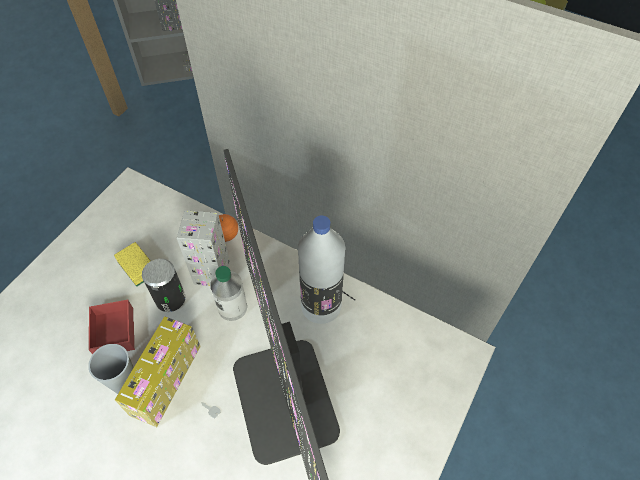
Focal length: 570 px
direct distance point (183, 351)–the monitor at (265, 380): 172 millimetres.
distance from camera to the monitor at (265, 380): 1137 millimetres.
point (183, 351) depth: 1104 millimetres.
measured depth of the box at (202, 245): 1130 millimetres.
the can at (163, 285) depth estimate: 1137 millimetres.
